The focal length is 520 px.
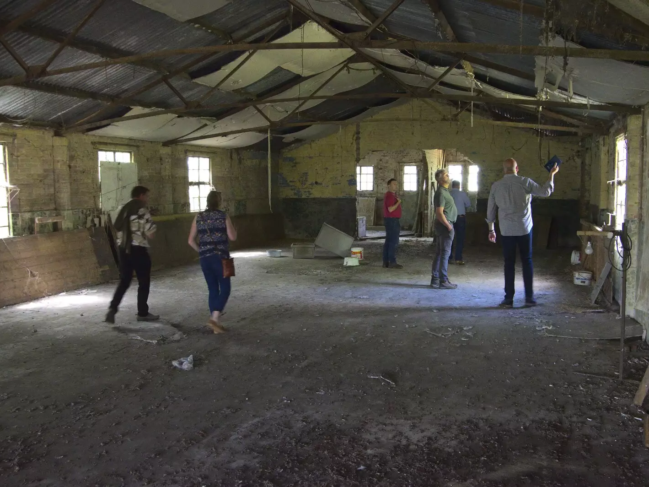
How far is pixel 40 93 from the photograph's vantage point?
7504 mm

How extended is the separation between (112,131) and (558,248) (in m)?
10.3

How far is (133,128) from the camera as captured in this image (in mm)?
9771

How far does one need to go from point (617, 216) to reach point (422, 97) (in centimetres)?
327

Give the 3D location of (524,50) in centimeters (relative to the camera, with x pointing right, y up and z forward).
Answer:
(160, 155, 411)

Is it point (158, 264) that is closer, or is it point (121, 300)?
point (121, 300)

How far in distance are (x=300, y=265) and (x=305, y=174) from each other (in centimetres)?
586

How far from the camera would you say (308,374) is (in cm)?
442

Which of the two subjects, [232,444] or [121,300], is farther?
[121,300]

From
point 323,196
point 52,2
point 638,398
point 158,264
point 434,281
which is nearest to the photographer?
point 638,398

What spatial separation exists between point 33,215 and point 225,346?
5.14 meters

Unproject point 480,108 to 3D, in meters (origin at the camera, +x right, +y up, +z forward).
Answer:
(3.87, 3.35, 12.81)

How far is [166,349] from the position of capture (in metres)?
5.14

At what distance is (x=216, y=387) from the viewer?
418 cm

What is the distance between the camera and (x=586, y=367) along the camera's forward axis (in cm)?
440

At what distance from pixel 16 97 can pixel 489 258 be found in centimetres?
904

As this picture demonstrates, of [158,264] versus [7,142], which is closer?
[7,142]

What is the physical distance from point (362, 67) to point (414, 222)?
833 centimetres

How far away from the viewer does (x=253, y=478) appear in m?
2.87

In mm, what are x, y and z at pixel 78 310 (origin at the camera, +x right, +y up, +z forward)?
(-3240, -877, 6900)

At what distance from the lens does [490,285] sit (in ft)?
26.6

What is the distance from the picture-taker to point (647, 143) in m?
5.34

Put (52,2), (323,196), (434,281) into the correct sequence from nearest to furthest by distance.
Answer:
(52,2)
(434,281)
(323,196)
